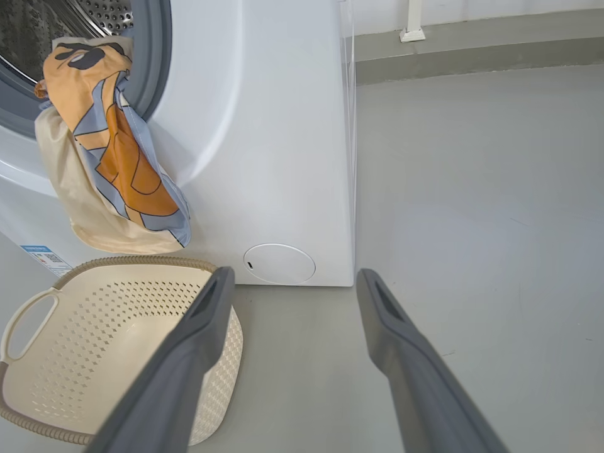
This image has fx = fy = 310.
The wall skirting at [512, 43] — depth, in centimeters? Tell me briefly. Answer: The estimated depth of the wall skirting at [512, 43] from the camera is 85.2 centimeters.
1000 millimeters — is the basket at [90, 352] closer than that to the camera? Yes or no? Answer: yes
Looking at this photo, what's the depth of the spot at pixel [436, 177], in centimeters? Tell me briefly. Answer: The estimated depth of the spot at pixel [436, 177] from the camera is 62.9 centimeters.
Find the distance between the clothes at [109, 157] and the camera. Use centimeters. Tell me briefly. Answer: The clothes at [109, 157] appears at a camera distance of 30.7 centimeters.
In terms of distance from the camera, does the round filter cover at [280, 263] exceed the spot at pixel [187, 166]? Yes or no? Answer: yes
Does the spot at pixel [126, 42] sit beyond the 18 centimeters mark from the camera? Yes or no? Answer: yes
